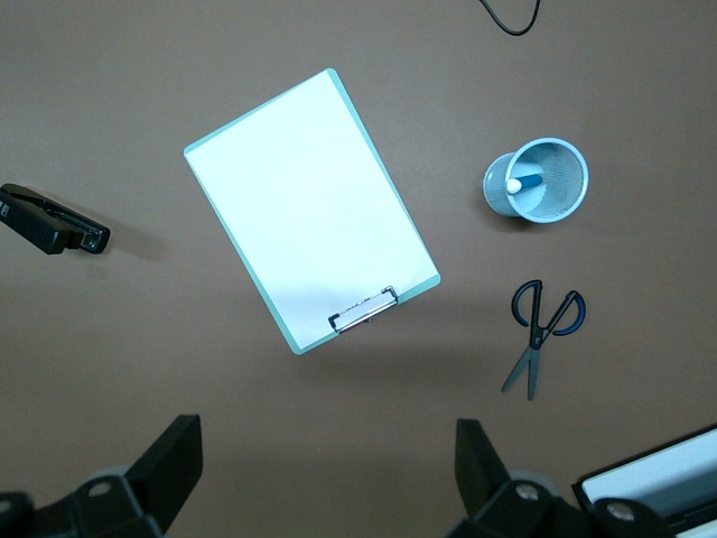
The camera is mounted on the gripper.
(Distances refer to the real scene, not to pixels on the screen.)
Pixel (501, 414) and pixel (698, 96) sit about 479 mm from each other.
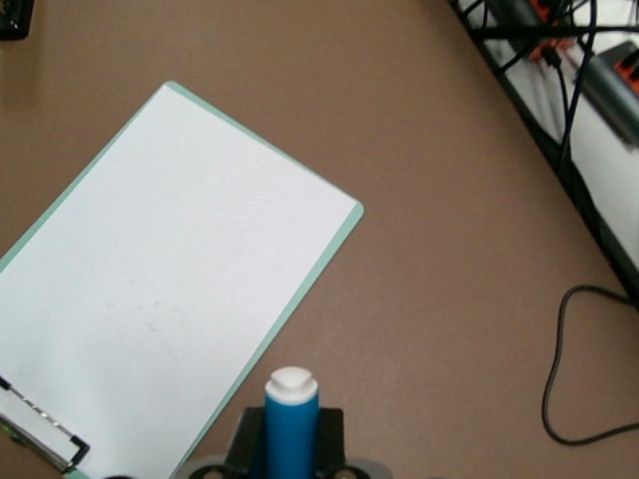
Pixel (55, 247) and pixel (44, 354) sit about 88 mm from each other.
